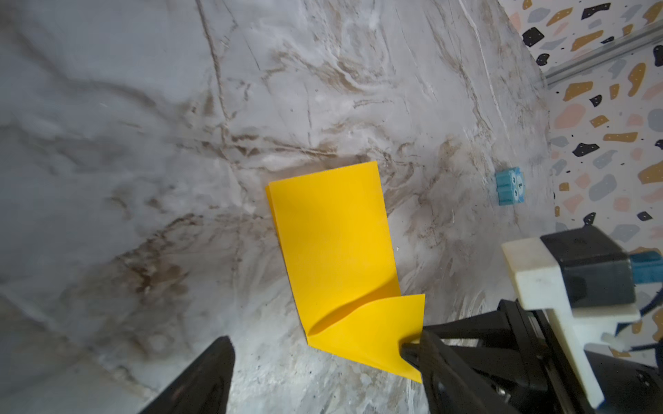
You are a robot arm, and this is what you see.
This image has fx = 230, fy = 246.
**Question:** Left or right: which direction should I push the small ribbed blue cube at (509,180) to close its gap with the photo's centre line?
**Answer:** Left

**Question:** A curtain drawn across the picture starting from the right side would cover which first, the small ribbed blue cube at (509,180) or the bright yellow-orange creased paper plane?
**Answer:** The small ribbed blue cube

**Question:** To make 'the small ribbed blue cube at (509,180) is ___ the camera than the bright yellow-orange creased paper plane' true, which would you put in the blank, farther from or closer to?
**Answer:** Farther from

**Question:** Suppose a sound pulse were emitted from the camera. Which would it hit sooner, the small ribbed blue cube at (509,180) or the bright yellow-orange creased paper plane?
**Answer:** The bright yellow-orange creased paper plane

